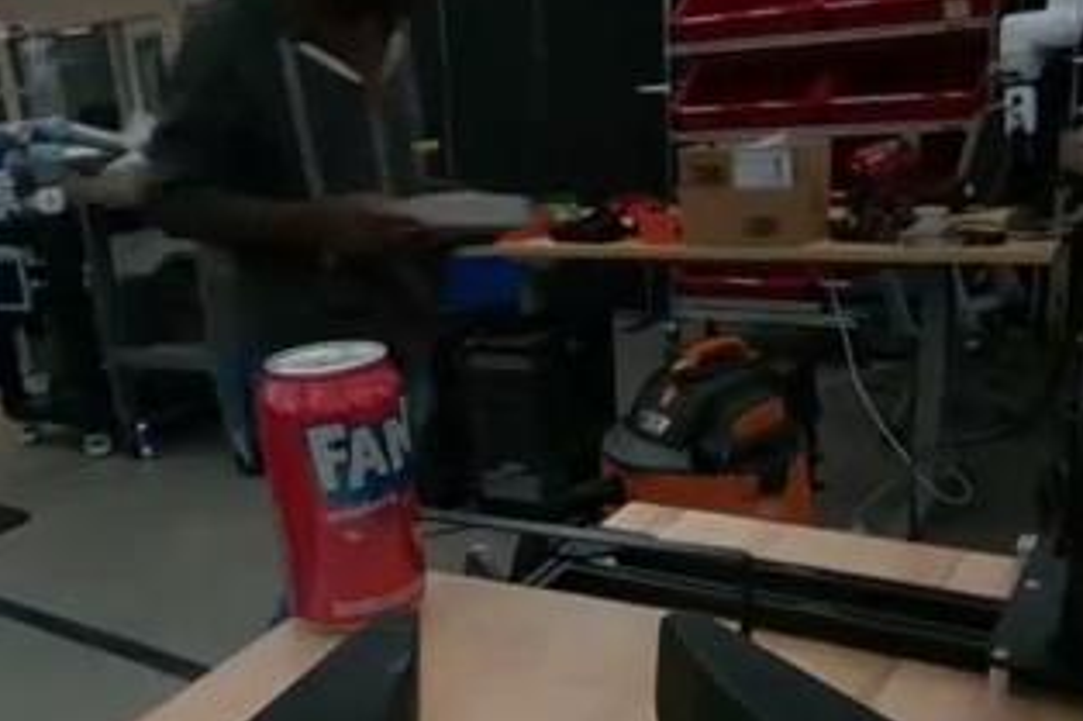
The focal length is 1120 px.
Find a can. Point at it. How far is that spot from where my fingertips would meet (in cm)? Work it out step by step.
Where the fingertips would meet: at (549, 671), depth ≈ 11.0 cm
Can: at (336, 398), depth ≈ 47.1 cm
Forward = object depth - fingertip depth = 47.1 - 11.0 = 36.1 cm
Right of the fingertips ≈ -5.6 cm
Down from the fingertips ≈ -5.2 cm
Distance = √(forward² + right² + down²) = √(36.1² + (-5.6)² + (-5.2)²) = 36.9 cm
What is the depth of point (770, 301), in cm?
344.0
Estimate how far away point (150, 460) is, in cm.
402.9
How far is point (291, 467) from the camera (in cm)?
48.0
